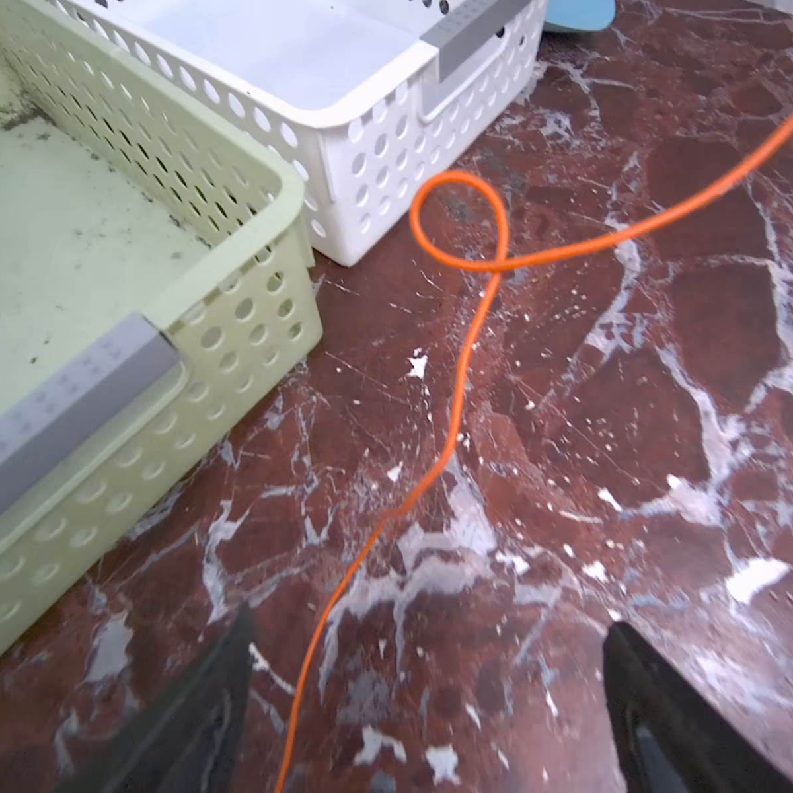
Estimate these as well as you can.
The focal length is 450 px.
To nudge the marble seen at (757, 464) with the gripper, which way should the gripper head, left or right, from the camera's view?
right
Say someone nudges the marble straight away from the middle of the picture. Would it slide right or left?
right
